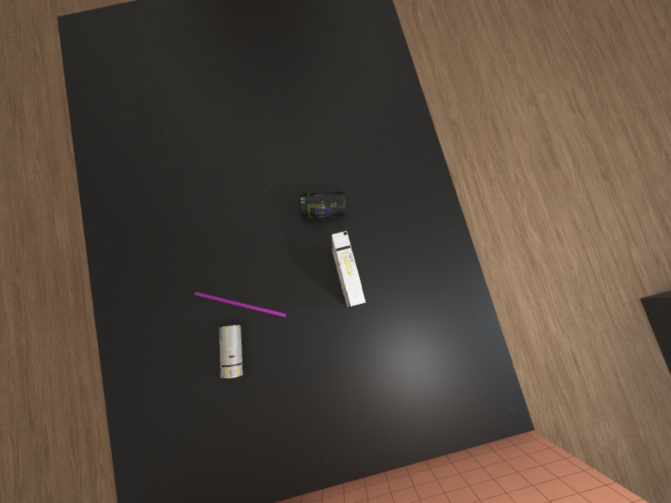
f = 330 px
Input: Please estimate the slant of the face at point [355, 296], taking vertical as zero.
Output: approximately 90 degrees
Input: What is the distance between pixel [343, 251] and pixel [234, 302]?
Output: approximately 37.0 centimeters
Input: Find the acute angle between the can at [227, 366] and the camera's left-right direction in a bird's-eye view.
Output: approximately 85 degrees
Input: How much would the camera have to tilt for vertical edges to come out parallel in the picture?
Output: approximately 80 degrees
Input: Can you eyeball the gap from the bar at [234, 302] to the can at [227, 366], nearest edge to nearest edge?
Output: approximately 4.4 centimeters
